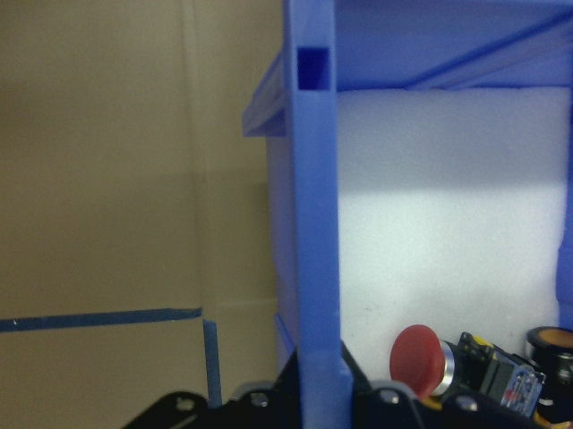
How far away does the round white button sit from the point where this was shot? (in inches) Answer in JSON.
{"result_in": null}
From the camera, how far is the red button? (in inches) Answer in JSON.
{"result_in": 10.6}
